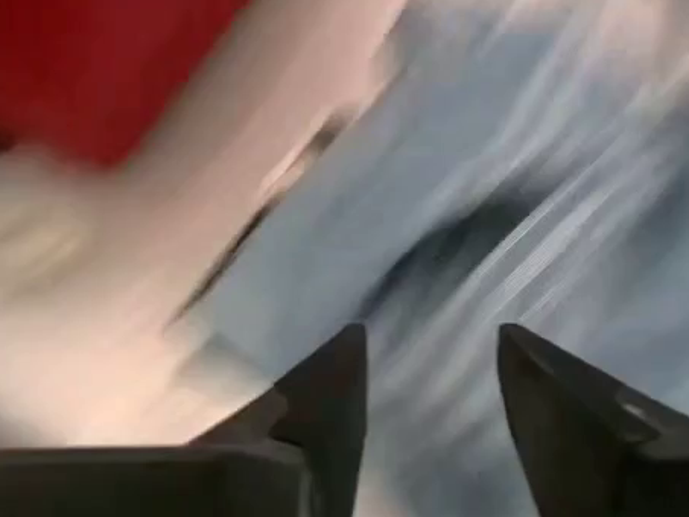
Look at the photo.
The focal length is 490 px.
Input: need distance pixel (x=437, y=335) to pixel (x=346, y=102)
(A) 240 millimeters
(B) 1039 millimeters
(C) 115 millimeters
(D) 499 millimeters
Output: (A)
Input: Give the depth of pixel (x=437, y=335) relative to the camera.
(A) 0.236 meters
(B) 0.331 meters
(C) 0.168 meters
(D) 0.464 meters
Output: (B)
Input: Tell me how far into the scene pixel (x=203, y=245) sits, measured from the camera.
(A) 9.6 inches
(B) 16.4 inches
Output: (B)
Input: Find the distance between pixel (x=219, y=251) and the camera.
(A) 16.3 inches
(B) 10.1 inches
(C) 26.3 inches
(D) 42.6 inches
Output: (A)
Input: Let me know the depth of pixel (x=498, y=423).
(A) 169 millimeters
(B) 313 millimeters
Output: (B)
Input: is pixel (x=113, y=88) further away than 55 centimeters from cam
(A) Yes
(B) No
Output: (B)
